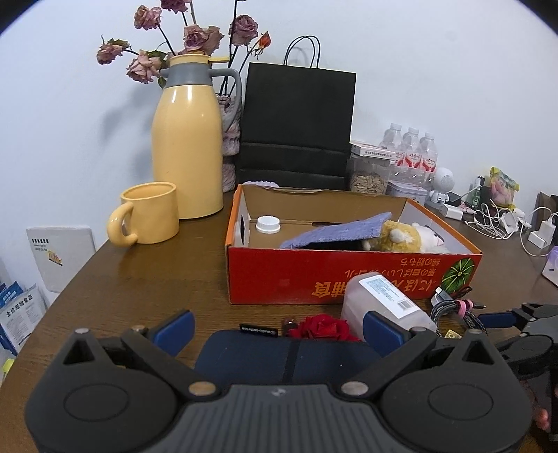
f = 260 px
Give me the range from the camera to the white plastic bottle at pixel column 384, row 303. I'd say 18.8 cm.
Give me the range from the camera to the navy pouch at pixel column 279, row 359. I'd say 16.5 cm.
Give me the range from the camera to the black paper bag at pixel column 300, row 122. I'd say 54.0 cm.
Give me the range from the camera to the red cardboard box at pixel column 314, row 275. I'd say 25.6 cm.
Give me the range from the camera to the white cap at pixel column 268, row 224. I'd say 42.3 cm.
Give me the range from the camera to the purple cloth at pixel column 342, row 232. I'd say 33.3 cm.
